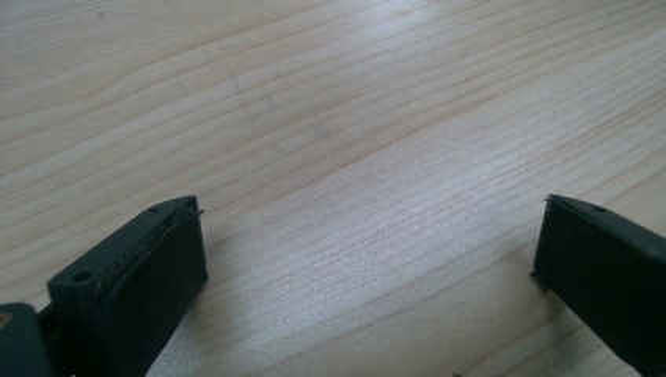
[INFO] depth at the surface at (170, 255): 7 cm.
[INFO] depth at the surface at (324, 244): 10 cm.
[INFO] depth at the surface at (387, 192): 11 cm.
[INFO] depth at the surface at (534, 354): 9 cm.
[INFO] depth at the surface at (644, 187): 11 cm.
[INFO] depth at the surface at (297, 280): 10 cm.
